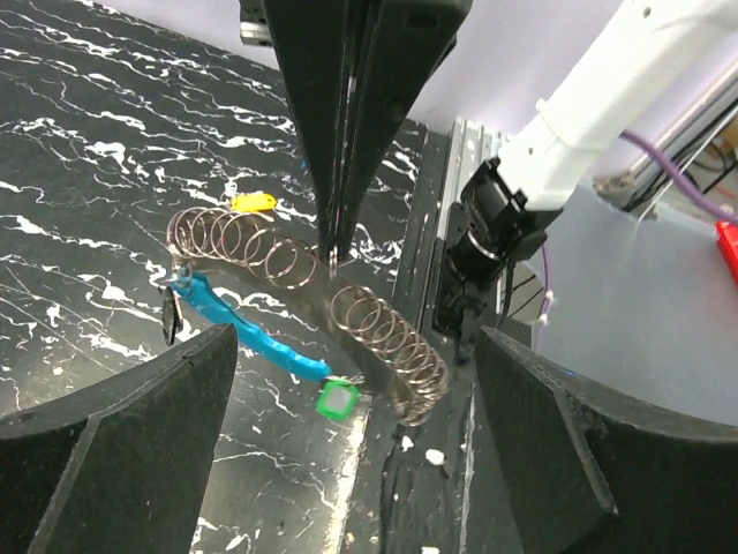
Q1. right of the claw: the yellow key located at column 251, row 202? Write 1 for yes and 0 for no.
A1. 0

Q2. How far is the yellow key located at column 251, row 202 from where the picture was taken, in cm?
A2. The depth is 50.8 cm.

